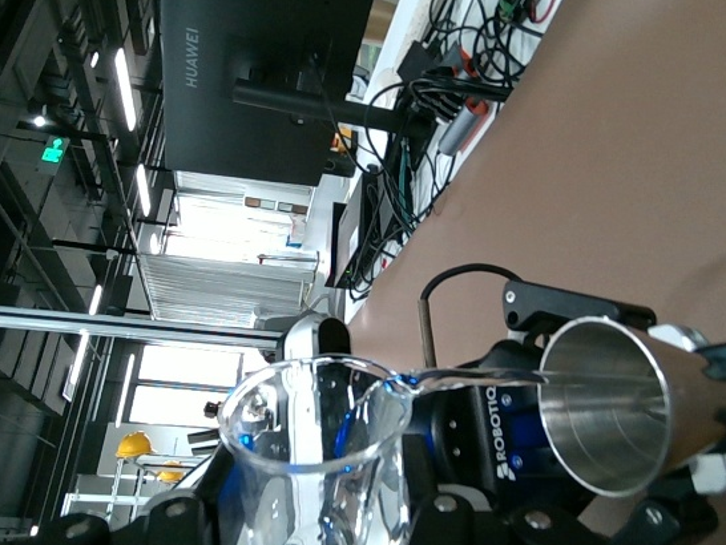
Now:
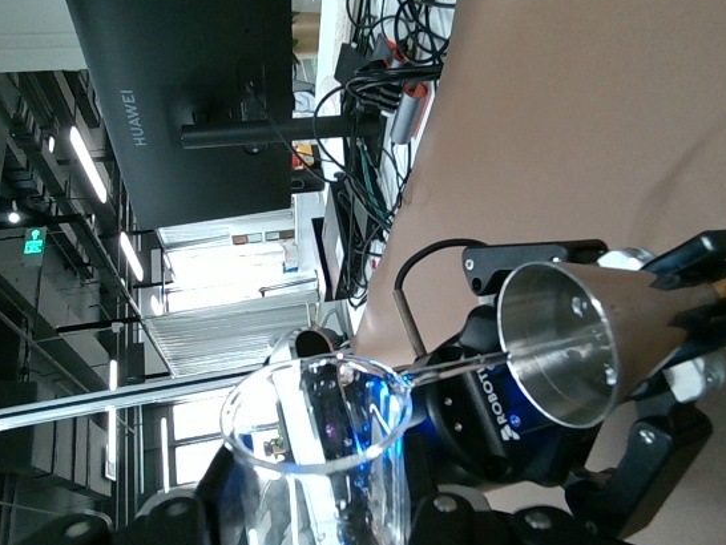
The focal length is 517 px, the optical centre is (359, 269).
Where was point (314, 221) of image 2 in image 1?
[335, 205]
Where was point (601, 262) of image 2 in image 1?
[653, 333]
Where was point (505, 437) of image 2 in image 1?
[500, 475]
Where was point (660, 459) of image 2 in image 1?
[661, 541]
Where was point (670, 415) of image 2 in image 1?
[682, 501]
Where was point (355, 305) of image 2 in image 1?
[355, 297]
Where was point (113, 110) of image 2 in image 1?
[174, 45]
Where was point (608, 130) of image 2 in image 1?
[669, 200]
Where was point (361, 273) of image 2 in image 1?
[369, 268]
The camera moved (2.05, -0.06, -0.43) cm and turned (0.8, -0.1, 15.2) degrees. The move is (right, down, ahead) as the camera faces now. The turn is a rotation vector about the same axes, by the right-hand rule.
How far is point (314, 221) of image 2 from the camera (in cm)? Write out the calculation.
In image 1: (335, 205)
Lens distortion: small
Without the rotation = (335, 205) rotated by (-0.8, 0.1, -15.2) degrees = (321, 221)
Disparity in x = 321 - 314 = 7 px, too small to triangulate
Depth by eye ≈ 142.7 cm
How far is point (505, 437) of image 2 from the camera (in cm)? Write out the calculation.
In image 1: (500, 475)
Lens distortion: small
Without the rotation = (500, 475) rotated by (-0.8, 0.1, -15.2) degrees = (552, 439)
Disparity in x = 552 - 505 = 47 px
Pixels from centre = 552 - 359 = 193 px
Depth = (focal length · move right - pixels from centre · move ahead) / disparity = (517 · 2.05 - 193 · (-0.43)) / 47 = (1059.85 - (-82.99)) / 47 = 1142.84 / 47 = 24.3 cm
